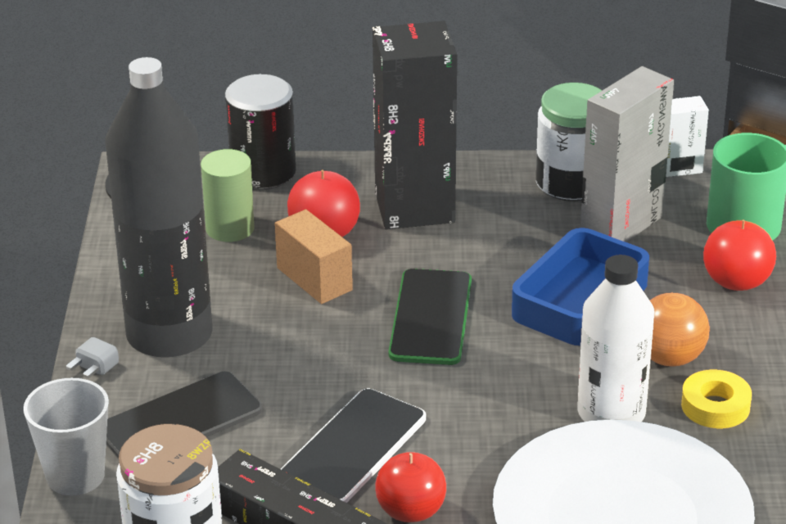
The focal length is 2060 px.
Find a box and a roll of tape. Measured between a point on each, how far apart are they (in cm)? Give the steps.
Box: pixel (626, 155), depth ≈ 214.2 cm
Roll of tape: pixel (714, 409), depth ≈ 196.1 cm
Gap in the image plane ≈ 25.9 cm
Depth gap = 214.2 - 196.1 = 18.1 cm
Straight-line distance = √(gap in the image plane² + depth gap²) = √(25.9² + 18.1²) = 31.6 cm
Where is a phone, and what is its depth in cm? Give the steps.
Position in the image: (431, 317)
Edges: (395, 311), (465, 321)
Size in pixels = √((465 - 395)² + (321 - 311)²) = 71 px
Physical size ≈ 7.2 cm
Distance = focal length · physical size / size in pixels = 2060 · 7.2 / 71 = 208.9 cm
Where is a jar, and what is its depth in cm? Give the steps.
Position in the image: (562, 140)
Edges: (552, 196), (573, 82)
Size in pixels = √((573 - 552)² + (196 - 82)²) = 116 px
Physical size ≈ 12.7 cm
Distance = focal length · physical size / size in pixels = 2060 · 12.7 / 116 = 225.5 cm
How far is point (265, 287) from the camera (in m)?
2.16
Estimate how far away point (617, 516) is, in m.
1.86
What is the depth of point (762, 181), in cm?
216.1
